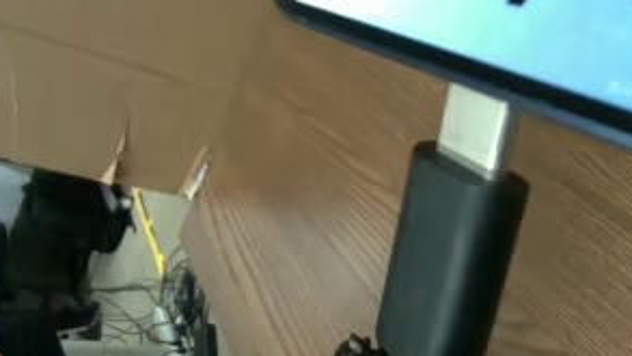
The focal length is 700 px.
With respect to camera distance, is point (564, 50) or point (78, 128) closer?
point (564, 50)

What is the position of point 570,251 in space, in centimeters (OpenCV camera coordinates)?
(16.0, 4.6, 42.6)

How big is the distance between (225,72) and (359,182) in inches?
13.41

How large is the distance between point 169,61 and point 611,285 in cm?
62.9

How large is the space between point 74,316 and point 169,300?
1.705 feet

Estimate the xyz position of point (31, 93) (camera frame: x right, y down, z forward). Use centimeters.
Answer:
(-31.4, -9.7, 82.7)

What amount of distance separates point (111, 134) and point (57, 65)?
0.346ft

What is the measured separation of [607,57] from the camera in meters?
0.046

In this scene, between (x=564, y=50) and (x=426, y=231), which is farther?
(x=426, y=231)

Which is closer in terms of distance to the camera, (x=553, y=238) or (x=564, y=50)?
(x=564, y=50)

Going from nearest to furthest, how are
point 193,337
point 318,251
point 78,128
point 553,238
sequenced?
1. point 553,238
2. point 318,251
3. point 78,128
4. point 193,337

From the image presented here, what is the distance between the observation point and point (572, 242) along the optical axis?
42.6cm

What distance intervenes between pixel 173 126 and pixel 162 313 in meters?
2.168

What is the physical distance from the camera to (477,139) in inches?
3.02

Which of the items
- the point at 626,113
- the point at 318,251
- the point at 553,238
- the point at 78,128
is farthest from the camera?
the point at 78,128

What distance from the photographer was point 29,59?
81.0 cm

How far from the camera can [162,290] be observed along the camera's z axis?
3023mm

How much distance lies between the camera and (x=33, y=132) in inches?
33.36

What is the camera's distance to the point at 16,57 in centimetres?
80.5

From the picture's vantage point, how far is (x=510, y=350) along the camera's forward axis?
0.452 meters

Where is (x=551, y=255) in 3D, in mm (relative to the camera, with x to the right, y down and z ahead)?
(152, 50, 439)

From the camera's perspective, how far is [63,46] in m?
0.819

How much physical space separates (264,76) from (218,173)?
0.140 m
